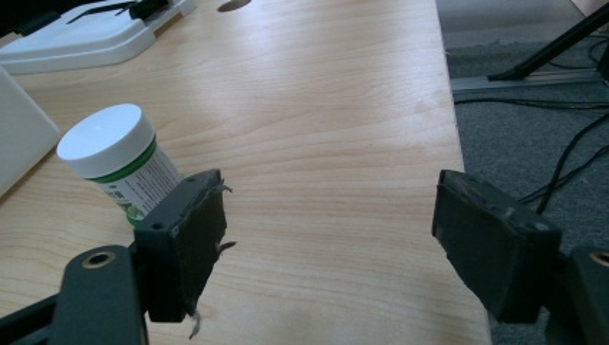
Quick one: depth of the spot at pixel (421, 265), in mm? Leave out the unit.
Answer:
122
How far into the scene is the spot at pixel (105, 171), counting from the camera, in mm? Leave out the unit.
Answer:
136
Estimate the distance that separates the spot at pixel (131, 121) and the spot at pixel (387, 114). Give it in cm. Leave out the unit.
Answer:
13.8
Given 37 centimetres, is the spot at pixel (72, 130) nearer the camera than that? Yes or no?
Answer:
Yes.
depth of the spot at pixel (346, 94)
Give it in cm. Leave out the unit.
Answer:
21.3
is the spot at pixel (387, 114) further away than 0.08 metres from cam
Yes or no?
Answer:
Yes.
